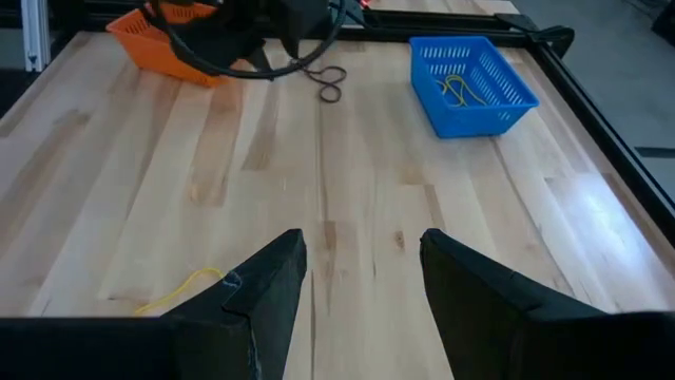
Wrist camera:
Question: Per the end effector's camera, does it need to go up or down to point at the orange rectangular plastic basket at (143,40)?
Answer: Up.

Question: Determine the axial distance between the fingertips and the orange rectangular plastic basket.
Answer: About 36.5cm.

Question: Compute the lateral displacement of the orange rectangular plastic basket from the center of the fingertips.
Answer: Left: 25.0cm.

